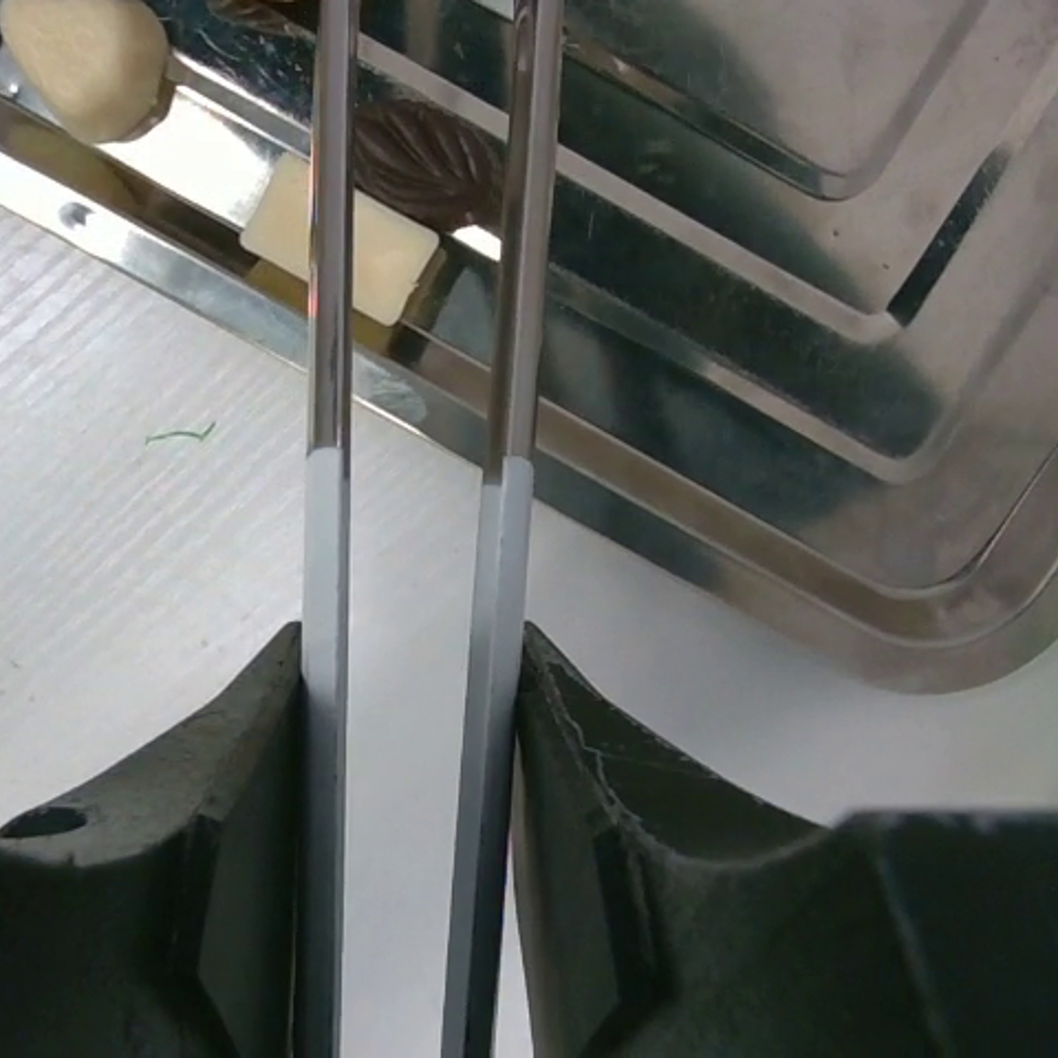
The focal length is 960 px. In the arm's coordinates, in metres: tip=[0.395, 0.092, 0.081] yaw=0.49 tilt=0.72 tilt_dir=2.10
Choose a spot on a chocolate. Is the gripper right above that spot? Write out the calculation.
Chocolate: pixel (428, 166)
Going straight down, the gripper lands at: (425, 551)
Gap right in the image ~ 0.002 m
Gap up in the image ~ 0.082 m
Image right, in the arm's axes = (cos(yaw), sin(yaw)) = (cos(0.49), sin(0.49)) = (0.882, 0.471)
Image up, in the arm's axes = (-sin(yaw), cos(yaw)) = (-0.471, 0.882)
Move = gap right * image right + gap up * image up = 0.002 * (0.882, 0.471) + 0.082 * (-0.471, 0.882) = (-0.037, 0.073) m
New position = tip + move = (0.395, 0.092) + (-0.037, 0.073) = (0.358, 0.165) m
Distance to move = sqrt((-0.037)**2 + 0.073**2) = 0.082 m
Lined up (within 0.02 m)? 0.082 >= 0.02, so no
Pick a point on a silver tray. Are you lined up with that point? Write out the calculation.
Silver tray: pixel (959, 225)
Going straight down, the gripper lands at: (425, 551)
Gap right in the image ~ 0.114 m
Gap up in the image ~ 0.071 m
Image right, in the arm's axes = (cos(yaw), sin(yaw)) = (cos(0.49), sin(0.49)) = (0.882, 0.471)
Image up, in the arm's axes = (-sin(yaw), cos(yaw)) = (-0.471, 0.882)
Move = gap right * image right + gap up * image up = 0.114 * (0.882, 0.471) + 0.071 * (-0.471, 0.882) = (0.067, 0.116) m
New position = tip + move = (0.395, 0.092) + (0.067, 0.116) = (0.462, 0.208) m
Distance to move = sqrt(0.067**2 + 0.116**2) = 0.134 m
Lined up (within 0.02 m)? 0.134 >= 0.02, so no
